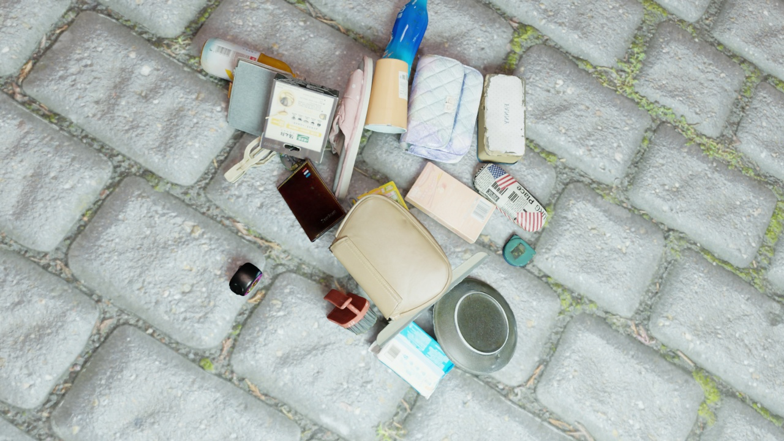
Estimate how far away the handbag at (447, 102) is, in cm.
107.9
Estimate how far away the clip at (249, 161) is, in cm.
101.2
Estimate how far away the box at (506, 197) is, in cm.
108.7
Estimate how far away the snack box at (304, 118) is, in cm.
98.8
